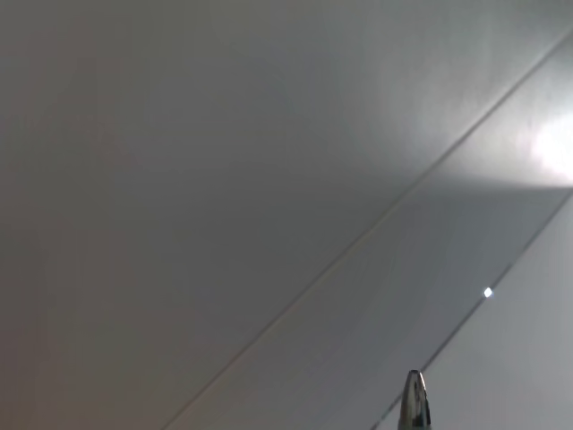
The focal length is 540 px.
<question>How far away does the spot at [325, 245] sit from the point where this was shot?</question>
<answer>The camera is 58.1 centimetres from the spot at [325, 245].</answer>
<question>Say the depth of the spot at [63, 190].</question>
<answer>I'd say 35.2 centimetres.</answer>
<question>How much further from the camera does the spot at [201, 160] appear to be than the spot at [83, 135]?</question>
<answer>The spot at [201, 160] is farther by 7.3 centimetres.</answer>
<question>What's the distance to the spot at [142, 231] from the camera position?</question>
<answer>Roughly 40.7 centimetres from the viewpoint.</answer>
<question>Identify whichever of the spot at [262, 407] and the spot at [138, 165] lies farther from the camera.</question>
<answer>That would be the spot at [262, 407].</answer>
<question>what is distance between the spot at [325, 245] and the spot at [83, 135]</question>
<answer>Best guess: 30.2 centimetres.</answer>
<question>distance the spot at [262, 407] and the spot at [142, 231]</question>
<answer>Roughly 30.6 centimetres in a straight line.</answer>
